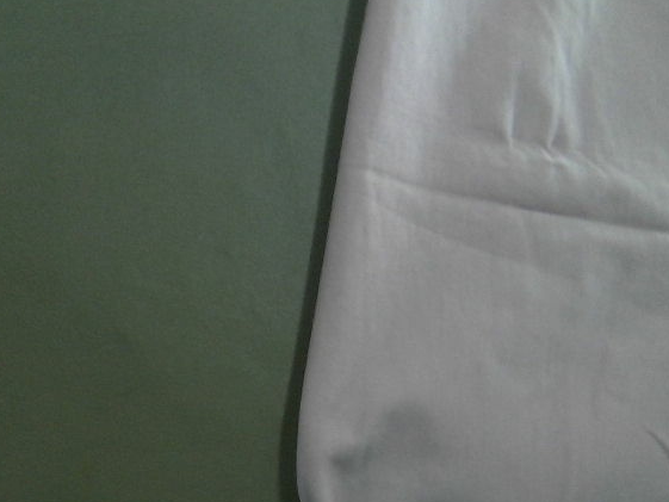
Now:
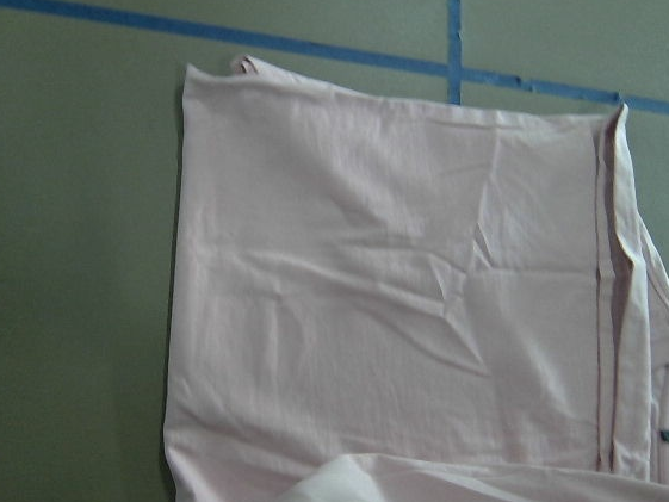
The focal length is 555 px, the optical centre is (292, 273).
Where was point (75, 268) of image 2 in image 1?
out of view
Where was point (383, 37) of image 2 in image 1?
out of view
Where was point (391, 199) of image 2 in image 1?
out of view
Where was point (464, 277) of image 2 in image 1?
out of view
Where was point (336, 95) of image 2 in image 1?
out of view
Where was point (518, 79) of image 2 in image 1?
out of view
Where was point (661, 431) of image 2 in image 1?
out of view
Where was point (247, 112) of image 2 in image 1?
out of view
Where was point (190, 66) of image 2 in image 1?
out of view
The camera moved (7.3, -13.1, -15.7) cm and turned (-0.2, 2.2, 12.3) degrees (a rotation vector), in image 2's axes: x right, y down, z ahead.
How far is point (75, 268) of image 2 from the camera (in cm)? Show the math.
Match in image 1: out of view, so can't triangulate
Depth by eye ≈ 32.2 cm
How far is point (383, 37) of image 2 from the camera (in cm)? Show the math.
Match in image 1: out of view, so can't triangulate
Depth by eye ≈ 37.8 cm
